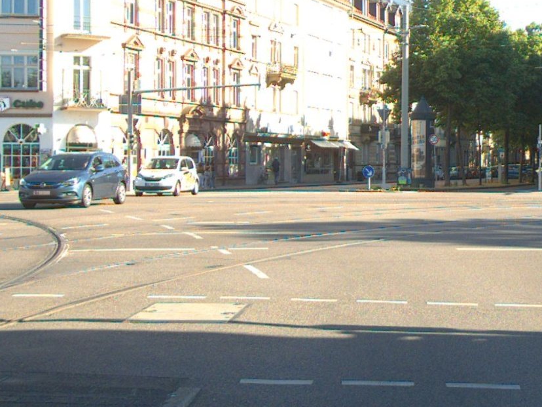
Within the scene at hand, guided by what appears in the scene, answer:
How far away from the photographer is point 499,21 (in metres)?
69.0

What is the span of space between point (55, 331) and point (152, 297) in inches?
85.3

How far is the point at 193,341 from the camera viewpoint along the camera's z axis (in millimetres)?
8408

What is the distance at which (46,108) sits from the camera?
59.2m

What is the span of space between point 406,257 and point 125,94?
159 ft

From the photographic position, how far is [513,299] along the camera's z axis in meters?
10.8

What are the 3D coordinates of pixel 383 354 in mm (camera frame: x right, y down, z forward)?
(853, 1087, 7991)

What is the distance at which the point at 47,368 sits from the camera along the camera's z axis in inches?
296

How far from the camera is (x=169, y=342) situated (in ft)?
27.5

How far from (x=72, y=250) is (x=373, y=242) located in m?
4.77

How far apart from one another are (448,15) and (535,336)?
60126 mm

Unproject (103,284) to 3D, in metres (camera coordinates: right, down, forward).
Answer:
(-1.81, 0.84, 12.00)

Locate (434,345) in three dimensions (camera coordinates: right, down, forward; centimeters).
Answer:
(129, 107, 832)

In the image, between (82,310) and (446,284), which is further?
(446,284)

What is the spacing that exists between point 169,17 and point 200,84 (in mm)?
5283

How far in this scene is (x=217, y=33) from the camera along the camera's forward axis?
73534 mm

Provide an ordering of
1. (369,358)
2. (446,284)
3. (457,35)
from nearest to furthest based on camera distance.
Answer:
(369,358) < (446,284) < (457,35)

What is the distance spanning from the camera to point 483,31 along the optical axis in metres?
69.0

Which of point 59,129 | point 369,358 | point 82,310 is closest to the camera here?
point 369,358

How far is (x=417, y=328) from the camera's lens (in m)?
9.12

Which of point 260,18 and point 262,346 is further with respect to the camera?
point 260,18

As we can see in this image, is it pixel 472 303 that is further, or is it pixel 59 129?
pixel 59 129

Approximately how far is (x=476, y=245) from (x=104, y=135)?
148ft
